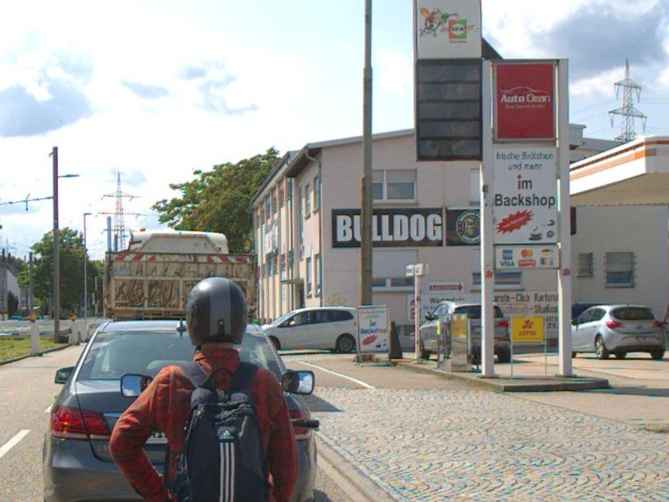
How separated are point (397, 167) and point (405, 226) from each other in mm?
2193

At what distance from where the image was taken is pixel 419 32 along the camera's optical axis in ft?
85.3

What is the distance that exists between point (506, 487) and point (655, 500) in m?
1.44

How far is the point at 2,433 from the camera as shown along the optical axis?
16.2 m

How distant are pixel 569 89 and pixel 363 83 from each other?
11.7m

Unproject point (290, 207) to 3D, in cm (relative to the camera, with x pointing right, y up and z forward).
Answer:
(-219, 202, 6364)

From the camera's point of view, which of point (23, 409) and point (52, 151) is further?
point (52, 151)

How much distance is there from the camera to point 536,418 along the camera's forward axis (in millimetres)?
17386

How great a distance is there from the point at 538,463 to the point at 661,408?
23.8 ft

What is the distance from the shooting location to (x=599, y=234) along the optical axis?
61.6 metres

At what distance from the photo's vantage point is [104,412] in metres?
7.88

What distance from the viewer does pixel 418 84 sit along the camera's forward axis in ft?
85.9

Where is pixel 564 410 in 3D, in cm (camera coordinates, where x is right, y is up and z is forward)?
(325, -216, 1873)

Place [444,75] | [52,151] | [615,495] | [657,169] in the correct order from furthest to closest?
[52,151]
[657,169]
[444,75]
[615,495]

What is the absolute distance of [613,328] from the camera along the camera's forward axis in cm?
3648

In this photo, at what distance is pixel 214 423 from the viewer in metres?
4.50

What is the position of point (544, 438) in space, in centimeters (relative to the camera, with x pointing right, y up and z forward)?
(237, -204, 1499)

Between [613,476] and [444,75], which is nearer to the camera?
[613,476]

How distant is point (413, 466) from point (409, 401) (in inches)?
337

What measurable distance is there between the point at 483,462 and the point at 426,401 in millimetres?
8333

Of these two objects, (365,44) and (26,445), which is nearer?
(26,445)

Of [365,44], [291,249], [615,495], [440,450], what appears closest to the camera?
[615,495]

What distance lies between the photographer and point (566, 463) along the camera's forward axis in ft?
41.3
